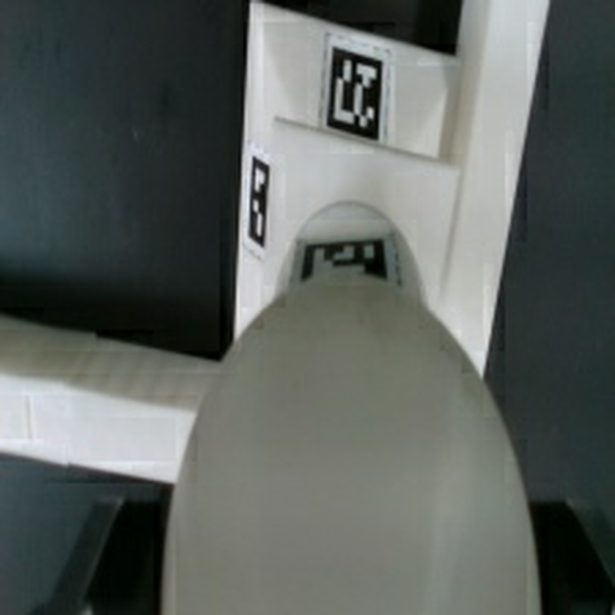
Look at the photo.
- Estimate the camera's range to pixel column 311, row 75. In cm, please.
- 16.7 cm
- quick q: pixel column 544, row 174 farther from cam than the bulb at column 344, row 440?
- yes
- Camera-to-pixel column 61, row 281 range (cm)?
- 20.0 cm
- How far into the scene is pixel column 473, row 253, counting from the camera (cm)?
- 17.0 cm
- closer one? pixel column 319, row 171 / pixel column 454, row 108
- pixel column 319, row 171
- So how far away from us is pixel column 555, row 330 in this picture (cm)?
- 21.0 cm
